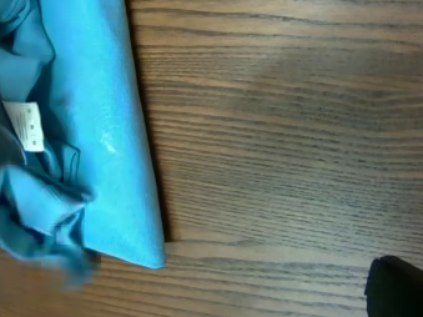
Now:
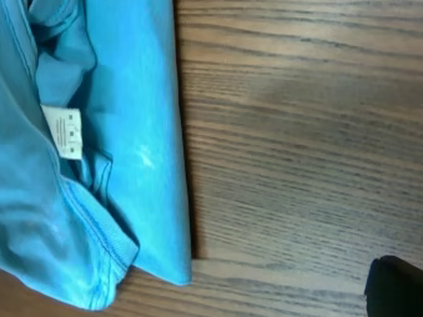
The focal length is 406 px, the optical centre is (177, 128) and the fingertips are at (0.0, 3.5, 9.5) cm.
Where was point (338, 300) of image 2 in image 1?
[308, 271]
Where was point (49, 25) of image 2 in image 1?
[3, 21]
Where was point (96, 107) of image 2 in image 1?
[58, 100]
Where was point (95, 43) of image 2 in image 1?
[51, 35]
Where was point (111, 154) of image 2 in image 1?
[78, 144]
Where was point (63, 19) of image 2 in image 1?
[16, 14]
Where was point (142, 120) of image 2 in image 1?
[102, 108]
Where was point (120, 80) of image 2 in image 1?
[76, 70]
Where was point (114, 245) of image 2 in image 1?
[87, 234]
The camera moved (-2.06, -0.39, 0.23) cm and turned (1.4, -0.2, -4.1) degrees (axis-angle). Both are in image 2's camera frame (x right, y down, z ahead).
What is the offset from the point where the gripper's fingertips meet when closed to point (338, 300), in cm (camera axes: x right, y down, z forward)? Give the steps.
Match in image 1: (308, 271)
Lens distortion: small
Without the rotation = (308, 271) rotated by (-1.4, 0.2, 4.1) degrees = (300, 292)
Shift in x = 300 - 338 = -38 px
Pixels from centre = 300 - 177 = 123 px
Depth = (focal length × move right - pixels from centre × move ahead) / shift = (406 × (-2.06) - 123 × 0.23) / (-38) = (-836.36 - 28.29) / (-38) = -864.65 / (-38) = 22.8 cm
Right of the camera = (x - centre x) × depth / focal length = (338 - 177) × 22.8 / 406 = 9.0 cm
Down from the camera = (y - centre y) × depth / focal length = (300 - 128) × 22.8 / 406 = 9.7 cm
Offset = (right, down, depth) - fingertips = (9.0, 9.7, 22.8) - (0.0, 3.5, 9.5) = (9.0, 6.2, 13.3) cm
Between the fingers? no
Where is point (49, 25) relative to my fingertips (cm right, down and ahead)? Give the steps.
Match in image 1: (3, 21)
Lens distortion: small
Without the rotation = (3, 21) rotated by (-1.4, 0.2, 4.1) degrees = (13, 20)
Shift in x = 13 - 49 = -36 px
Pixels from centre = 13 - 177 = -164 px
Depth = (focal length × move right - pixels from centre × move ahead) / shift = (406 × (-2.06) - (-164) × 0.23) / (-36) = (-836.36 - (-37.72)) / (-36) = -798.64 / (-36) = 22.2 cm
Right of the camera = (x - centre x) × depth / focal length = (49 - 177) × 22.2 / 406 = -7.0 cm
Down from the camera = (y - centre y) × depth / focal length = (25 - 128) × 22.2 / 406 = -5.6 cm
Offset = (right, down, depth) - fingertips = (-7.0, -5.6, 22.2) - (0.0, 3.5, 9.5) = (-7.0, -9.1, 12.7) cm
Between the fingers? no
